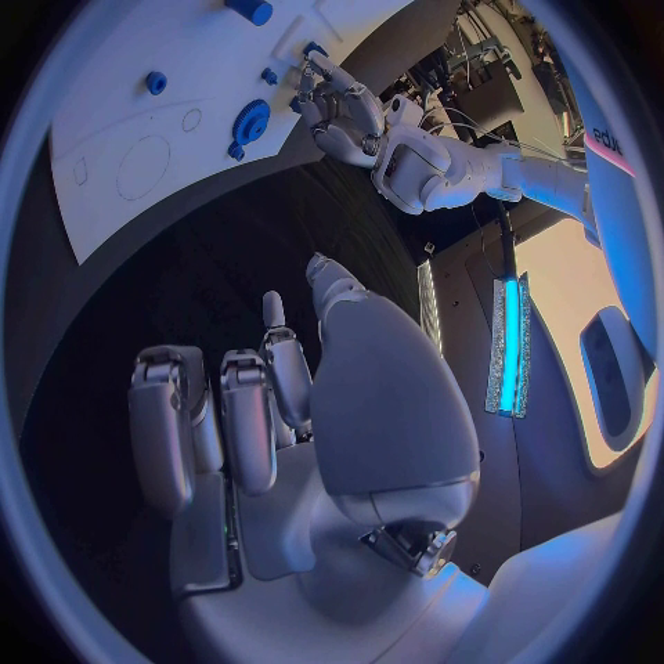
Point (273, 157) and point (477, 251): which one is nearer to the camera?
point (273, 157)

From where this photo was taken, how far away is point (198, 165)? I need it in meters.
0.18

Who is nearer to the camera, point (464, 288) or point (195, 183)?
point (195, 183)

